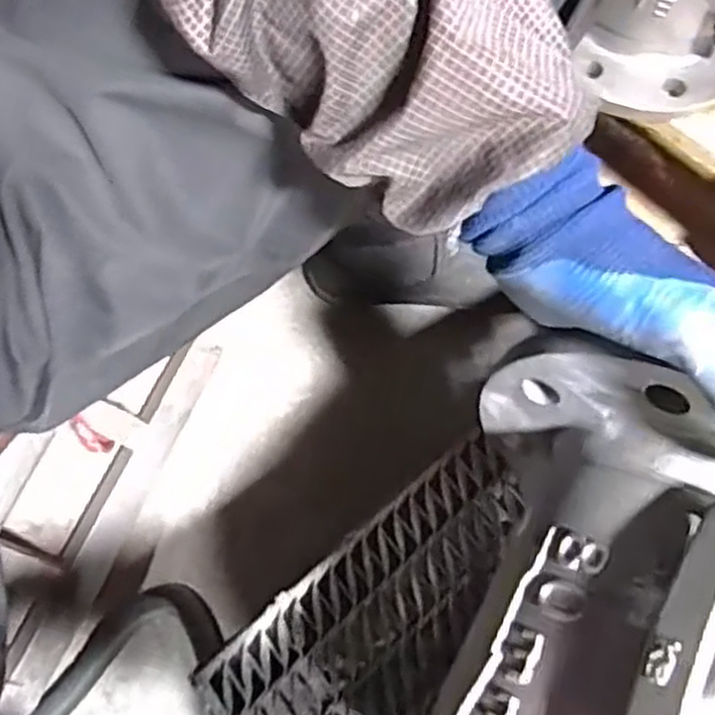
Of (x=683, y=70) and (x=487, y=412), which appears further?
(x=683, y=70)

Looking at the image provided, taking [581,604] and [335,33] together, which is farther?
[581,604]

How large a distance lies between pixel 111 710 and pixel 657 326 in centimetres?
56.0

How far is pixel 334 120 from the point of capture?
0.920ft

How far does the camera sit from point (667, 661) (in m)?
0.25

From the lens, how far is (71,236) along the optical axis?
35.9cm

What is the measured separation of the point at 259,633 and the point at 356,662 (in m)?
0.06

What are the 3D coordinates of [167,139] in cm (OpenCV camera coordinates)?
(-8.6, -10.0, 33.7)

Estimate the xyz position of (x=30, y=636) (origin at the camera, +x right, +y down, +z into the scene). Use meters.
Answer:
(-0.244, 0.201, 0.624)

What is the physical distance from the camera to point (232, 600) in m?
0.66

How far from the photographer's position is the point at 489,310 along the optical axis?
704 millimetres

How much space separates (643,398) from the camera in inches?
12.39

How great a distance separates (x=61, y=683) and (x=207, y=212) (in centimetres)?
44.1

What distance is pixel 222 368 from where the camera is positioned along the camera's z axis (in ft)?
2.31

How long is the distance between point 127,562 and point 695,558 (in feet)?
1.66

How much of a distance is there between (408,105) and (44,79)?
17.9cm

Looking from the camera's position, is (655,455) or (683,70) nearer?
(655,455)

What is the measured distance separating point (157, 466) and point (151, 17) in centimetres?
44.5

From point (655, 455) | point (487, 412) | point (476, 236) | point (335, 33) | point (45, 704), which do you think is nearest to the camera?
point (335, 33)

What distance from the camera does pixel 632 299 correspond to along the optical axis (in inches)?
10.30

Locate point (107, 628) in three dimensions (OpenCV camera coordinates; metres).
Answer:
(-0.194, 0.204, 0.647)

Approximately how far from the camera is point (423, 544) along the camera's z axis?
0.46m

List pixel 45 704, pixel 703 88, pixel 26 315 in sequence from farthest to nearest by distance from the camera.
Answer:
1. pixel 45 704
2. pixel 703 88
3. pixel 26 315
